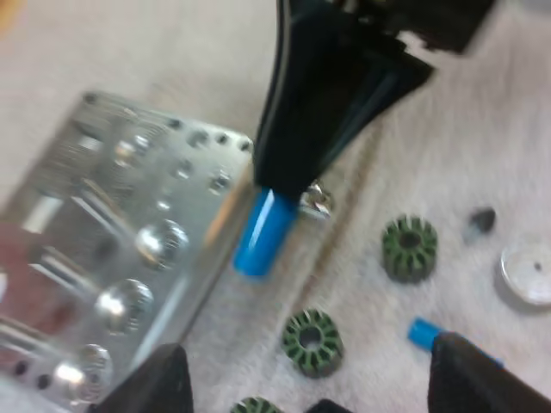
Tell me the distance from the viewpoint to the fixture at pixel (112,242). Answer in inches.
15.3
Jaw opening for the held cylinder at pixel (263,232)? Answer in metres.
0.015
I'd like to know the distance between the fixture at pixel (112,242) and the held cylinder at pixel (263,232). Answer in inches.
8.9
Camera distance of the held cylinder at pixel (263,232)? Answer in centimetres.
19.8
